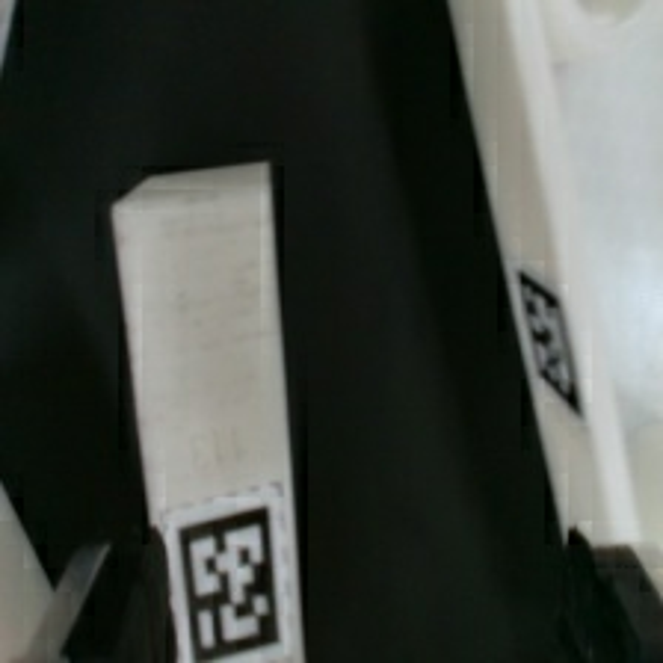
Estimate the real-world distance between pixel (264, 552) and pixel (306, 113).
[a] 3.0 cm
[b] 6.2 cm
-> [b]
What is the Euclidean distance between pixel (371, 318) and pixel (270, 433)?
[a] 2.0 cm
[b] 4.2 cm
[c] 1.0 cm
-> [b]
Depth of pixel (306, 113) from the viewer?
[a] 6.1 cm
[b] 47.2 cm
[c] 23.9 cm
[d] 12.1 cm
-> [d]
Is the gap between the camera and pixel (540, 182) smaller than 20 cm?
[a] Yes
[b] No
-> [a]
